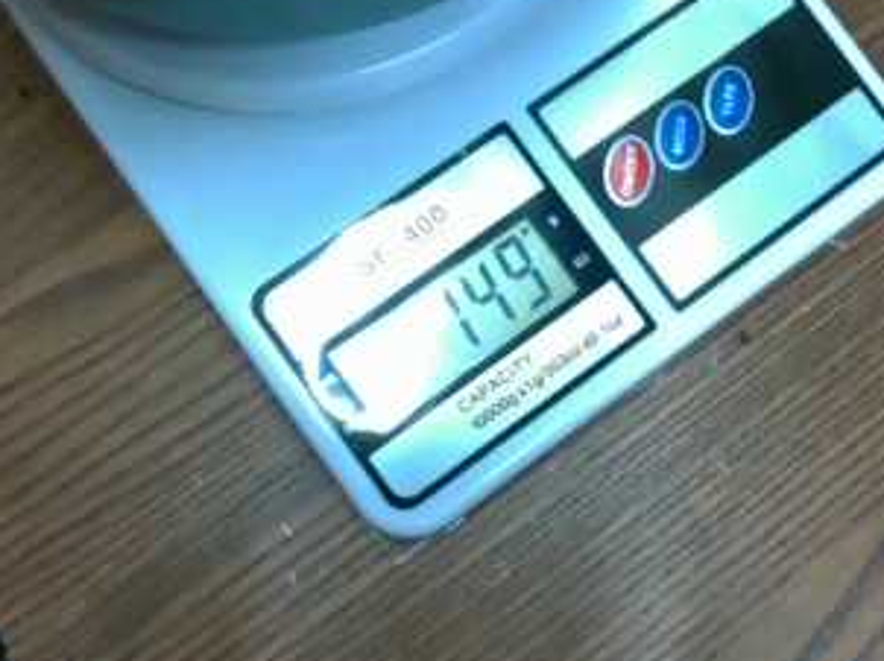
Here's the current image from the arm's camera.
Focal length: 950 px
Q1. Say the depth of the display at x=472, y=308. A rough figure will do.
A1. Around 0.20 m.

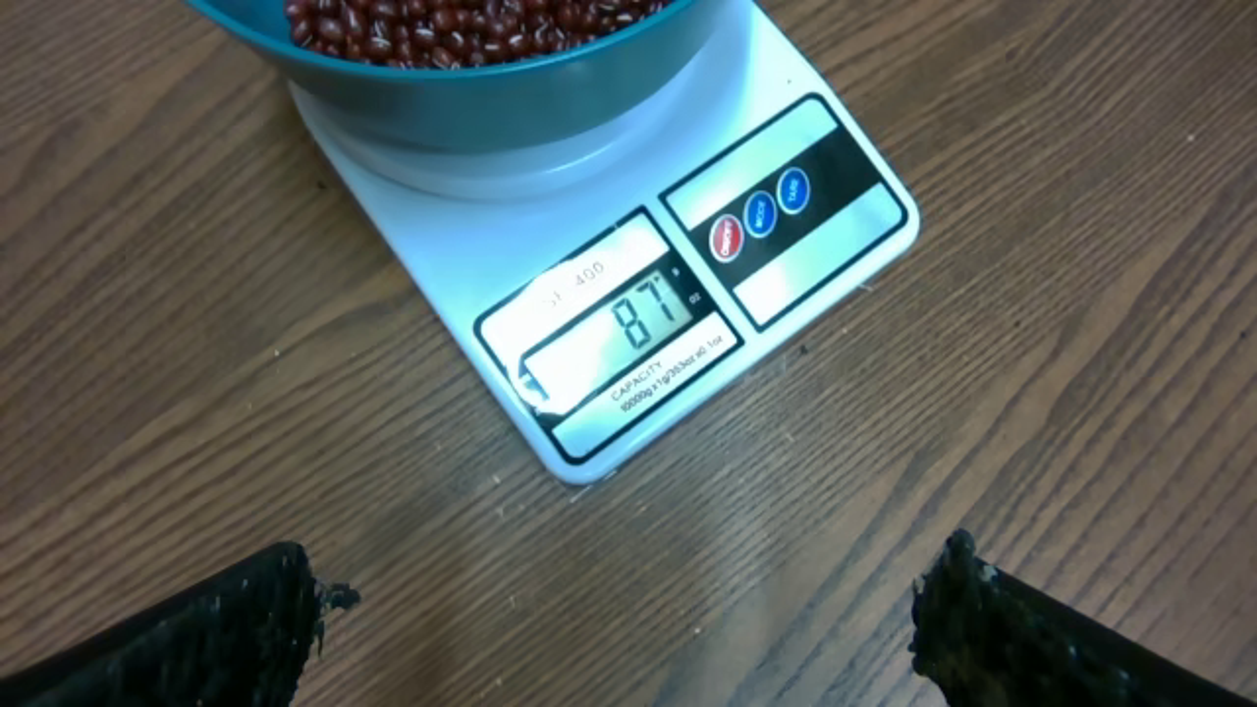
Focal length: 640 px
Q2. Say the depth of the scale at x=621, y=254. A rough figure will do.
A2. Around 0.20 m.

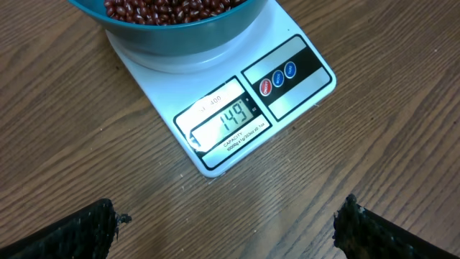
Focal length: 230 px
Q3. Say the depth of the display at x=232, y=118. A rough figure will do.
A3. Around 0.20 m.

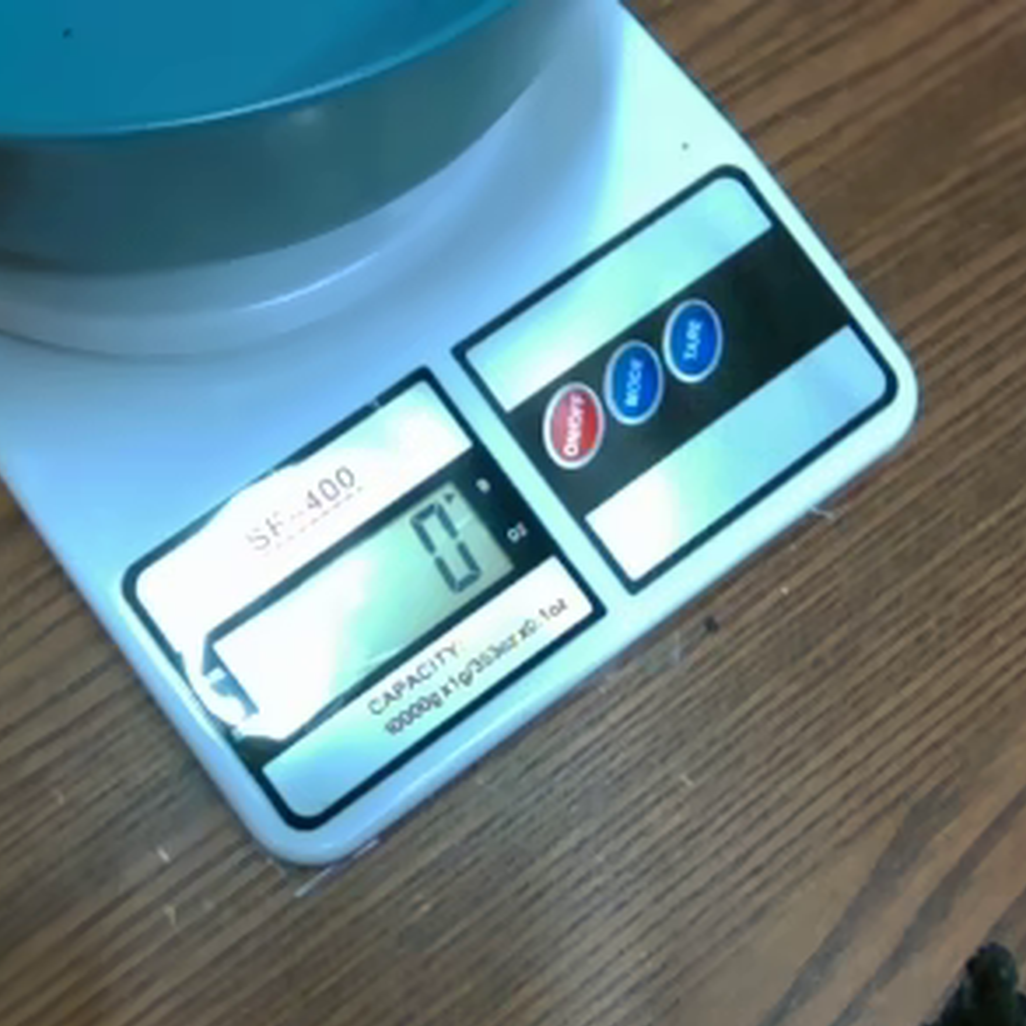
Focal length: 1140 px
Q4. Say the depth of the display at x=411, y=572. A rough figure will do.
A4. Around 0.20 m.

